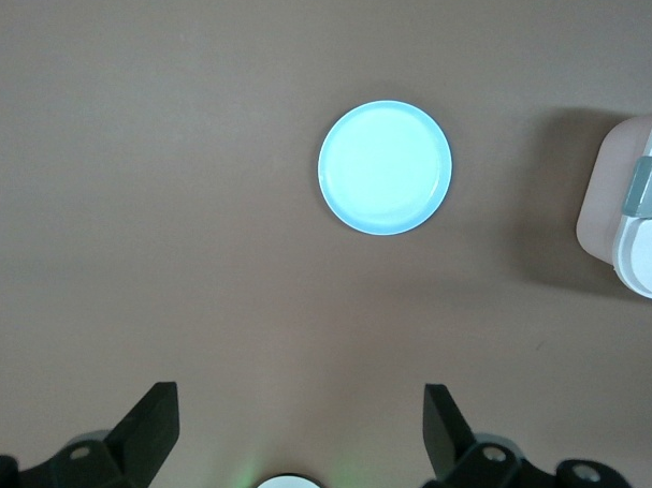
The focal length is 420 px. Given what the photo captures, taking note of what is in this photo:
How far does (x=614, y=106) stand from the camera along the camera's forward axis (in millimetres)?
566

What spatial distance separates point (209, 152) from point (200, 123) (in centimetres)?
4.2

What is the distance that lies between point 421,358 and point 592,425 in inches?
11.84

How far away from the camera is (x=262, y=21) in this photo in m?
0.565

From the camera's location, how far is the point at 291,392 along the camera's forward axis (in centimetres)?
67.2

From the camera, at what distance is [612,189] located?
1.666 ft

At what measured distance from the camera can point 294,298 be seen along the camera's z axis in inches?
25.21

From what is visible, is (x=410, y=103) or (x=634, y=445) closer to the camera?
(x=410, y=103)

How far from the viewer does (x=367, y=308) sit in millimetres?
638

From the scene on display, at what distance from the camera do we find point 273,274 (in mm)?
634

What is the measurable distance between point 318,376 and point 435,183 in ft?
1.149

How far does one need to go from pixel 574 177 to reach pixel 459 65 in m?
0.227

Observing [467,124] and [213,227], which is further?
[213,227]

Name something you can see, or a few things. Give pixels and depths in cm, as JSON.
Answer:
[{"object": "empty light-blue plate", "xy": [386, 167], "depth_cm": 59.1}]

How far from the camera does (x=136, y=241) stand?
63.3 centimetres

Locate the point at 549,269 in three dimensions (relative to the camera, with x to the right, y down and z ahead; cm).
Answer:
(33.2, 3.8, 61.4)

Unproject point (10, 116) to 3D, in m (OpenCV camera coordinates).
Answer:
(-0.460, -0.186, 0.604)

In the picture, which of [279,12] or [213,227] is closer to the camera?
[279,12]
